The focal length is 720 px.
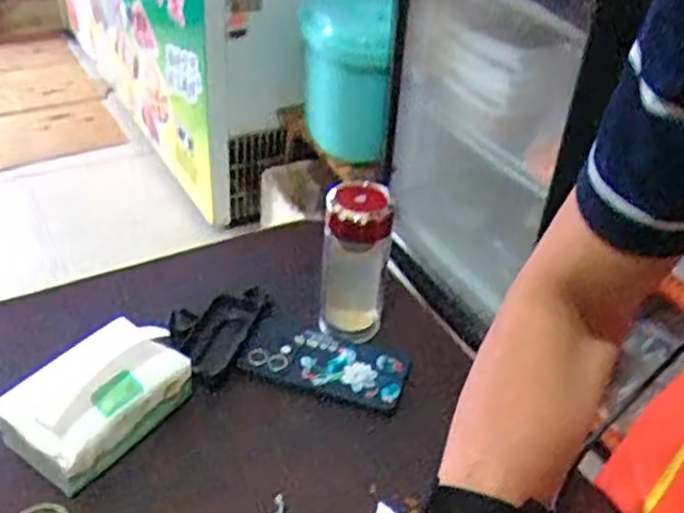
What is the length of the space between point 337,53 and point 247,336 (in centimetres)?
144.1

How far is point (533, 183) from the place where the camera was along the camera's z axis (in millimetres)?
1482

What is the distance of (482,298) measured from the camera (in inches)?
59.30

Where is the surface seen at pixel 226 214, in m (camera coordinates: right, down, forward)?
(-0.356, -0.130, 2.242)

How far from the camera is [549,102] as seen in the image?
1403 millimetres

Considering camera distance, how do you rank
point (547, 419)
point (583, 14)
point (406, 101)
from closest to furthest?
point (547, 419) < point (583, 14) < point (406, 101)

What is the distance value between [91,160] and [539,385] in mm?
2334

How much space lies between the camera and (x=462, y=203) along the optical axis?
1.805 metres

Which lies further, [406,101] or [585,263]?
[406,101]

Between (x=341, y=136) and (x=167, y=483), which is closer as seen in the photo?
(x=167, y=483)

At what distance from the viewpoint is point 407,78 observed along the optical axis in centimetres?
160.6

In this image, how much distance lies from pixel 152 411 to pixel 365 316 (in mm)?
247

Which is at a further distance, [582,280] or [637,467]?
[637,467]

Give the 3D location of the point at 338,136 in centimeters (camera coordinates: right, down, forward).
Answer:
(-1.0, -34.1, 206.8)

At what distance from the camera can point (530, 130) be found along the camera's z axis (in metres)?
1.450

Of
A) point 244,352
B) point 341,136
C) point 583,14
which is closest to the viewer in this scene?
point 244,352

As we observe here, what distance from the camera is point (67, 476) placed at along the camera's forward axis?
588 mm

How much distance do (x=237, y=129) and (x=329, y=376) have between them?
5.830 feet

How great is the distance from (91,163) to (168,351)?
6.709 feet

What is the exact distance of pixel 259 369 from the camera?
0.720 m

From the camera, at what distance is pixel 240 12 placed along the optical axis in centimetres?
212.4

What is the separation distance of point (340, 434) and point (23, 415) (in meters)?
0.271

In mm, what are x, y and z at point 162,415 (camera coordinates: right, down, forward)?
(-161, 143, 651)
